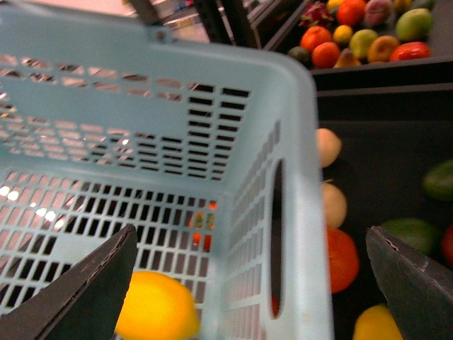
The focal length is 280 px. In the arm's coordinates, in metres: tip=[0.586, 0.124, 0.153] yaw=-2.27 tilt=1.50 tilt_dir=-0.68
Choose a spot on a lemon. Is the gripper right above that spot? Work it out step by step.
Lemon: at (158, 311)
Spot straight below the gripper: (284, 315)
Error right in the picture: about -0.111 m
Error up in the picture: about 0.056 m
Picture right, in the arm's axes = (cos(yaw), sin(yaw)) = (cos(-2.27), sin(-2.27)) = (-0.644, -0.765)
Picture up, in the arm's axes = (-sin(yaw), cos(yaw)) = (0.765, -0.644)
Move = error right * picture right + error up * picture up = -0.111 * (-0.644, -0.765) + 0.056 * (0.765, -0.644) = (0.114, 0.049) m
New position = tip + move = (0.586, 0.124) + (0.114, 0.049) = (0.700, 0.173) m
Distance to move = sqrt(0.114^2 + 0.049^2) = 0.124 m
Lined up (within 0.02 m)? 0.124 >= 0.02, so no
